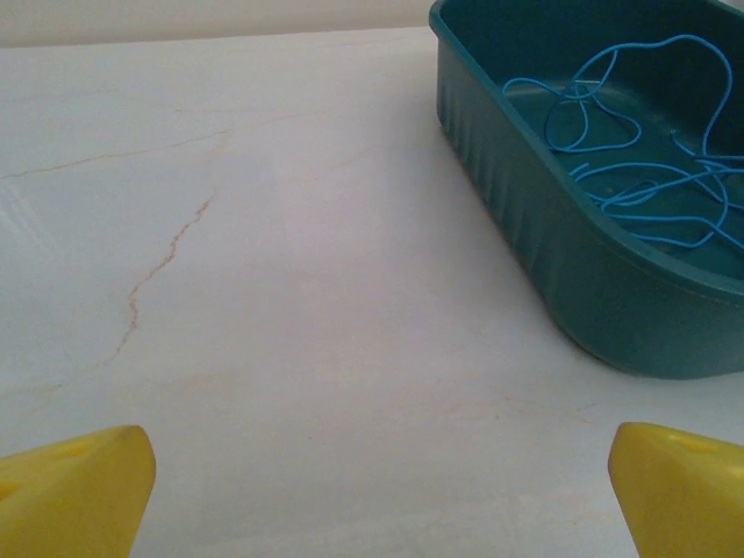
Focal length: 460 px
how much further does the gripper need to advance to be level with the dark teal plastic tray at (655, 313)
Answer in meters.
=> Something like 0.049 m.
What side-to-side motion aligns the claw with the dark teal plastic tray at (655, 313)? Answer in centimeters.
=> From here, 8.2 cm to the right.
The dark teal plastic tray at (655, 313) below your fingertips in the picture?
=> No.
